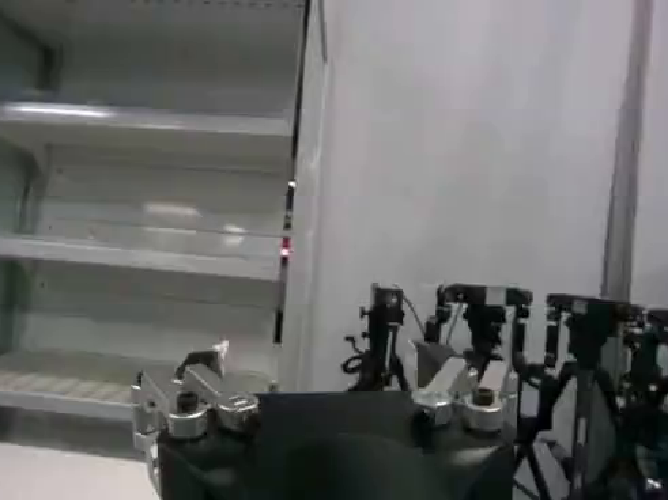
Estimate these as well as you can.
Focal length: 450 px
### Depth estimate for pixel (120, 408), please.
40.4in

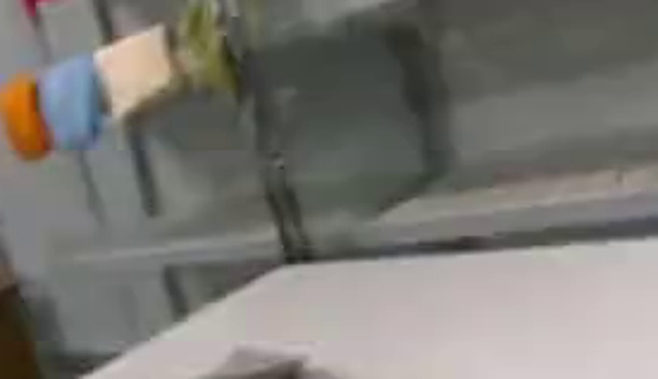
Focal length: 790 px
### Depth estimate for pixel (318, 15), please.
50.2in

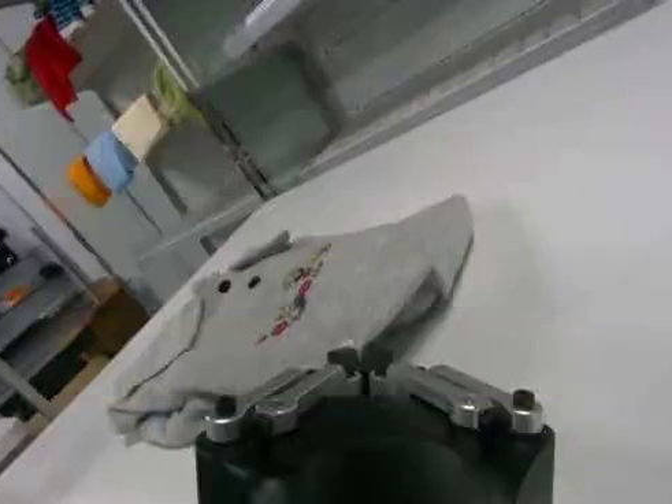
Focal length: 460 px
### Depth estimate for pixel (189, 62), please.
42.7in

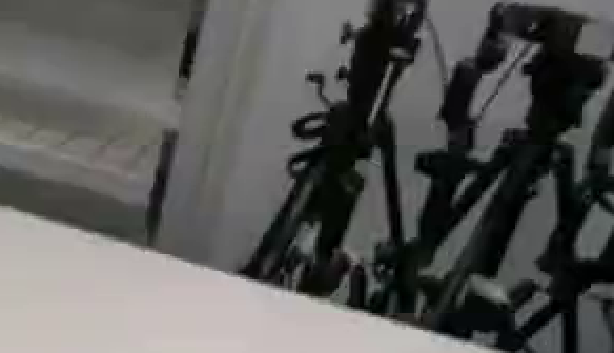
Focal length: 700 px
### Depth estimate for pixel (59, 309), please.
18.2in

